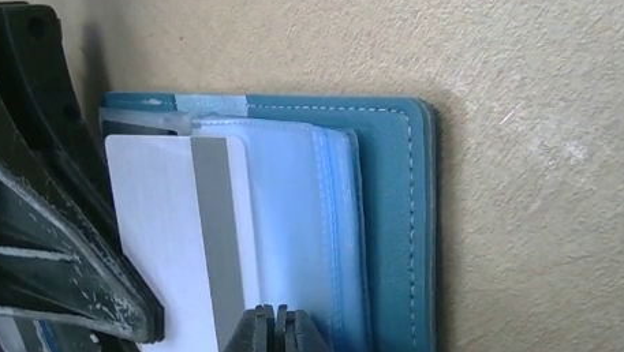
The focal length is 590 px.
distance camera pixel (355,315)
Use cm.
Approximately 13.4 cm
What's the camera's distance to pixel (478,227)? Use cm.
Approximately 11.5 cm
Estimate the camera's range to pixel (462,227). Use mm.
Approximately 118 mm
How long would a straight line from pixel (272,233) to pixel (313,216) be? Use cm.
Approximately 1.7 cm
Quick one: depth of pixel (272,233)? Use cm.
Approximately 15.2 cm
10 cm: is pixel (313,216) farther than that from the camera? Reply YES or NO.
YES
